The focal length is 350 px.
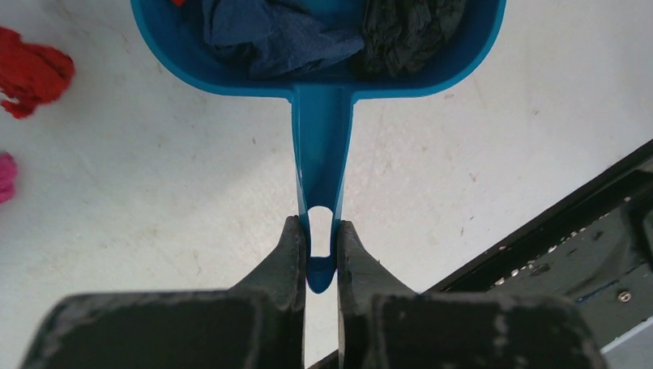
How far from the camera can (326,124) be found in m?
0.119

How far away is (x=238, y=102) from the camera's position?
7.83 inches

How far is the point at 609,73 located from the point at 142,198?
31.0cm

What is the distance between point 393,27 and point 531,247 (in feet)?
0.724

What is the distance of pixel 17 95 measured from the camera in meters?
0.163

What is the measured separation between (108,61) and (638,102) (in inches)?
13.22

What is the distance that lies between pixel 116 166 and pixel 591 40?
303 mm

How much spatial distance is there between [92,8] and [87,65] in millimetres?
28

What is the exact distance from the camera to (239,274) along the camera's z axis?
0.229 metres

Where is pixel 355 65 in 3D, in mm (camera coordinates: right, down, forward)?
(10, -41, 121)

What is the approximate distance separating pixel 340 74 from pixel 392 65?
1.8cm

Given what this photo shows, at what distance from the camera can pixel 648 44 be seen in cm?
22.7

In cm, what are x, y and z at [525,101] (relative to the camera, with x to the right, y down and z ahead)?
(13.0, -5.4, 22.5)

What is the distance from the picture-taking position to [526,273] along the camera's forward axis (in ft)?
0.858

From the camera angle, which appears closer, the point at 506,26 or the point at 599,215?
the point at 506,26

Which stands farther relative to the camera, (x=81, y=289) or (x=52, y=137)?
(x=81, y=289)

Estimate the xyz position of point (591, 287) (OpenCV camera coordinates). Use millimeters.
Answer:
(213, 83, 273)

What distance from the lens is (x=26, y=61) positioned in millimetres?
156

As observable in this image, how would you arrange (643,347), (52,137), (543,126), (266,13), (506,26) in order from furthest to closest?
(643,347)
(543,126)
(506,26)
(52,137)
(266,13)

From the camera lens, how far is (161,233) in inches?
8.39

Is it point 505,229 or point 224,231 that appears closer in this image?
point 224,231

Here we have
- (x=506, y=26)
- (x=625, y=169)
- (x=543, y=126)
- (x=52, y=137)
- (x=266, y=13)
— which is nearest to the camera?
(x=266, y=13)

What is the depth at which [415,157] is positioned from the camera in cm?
22.4
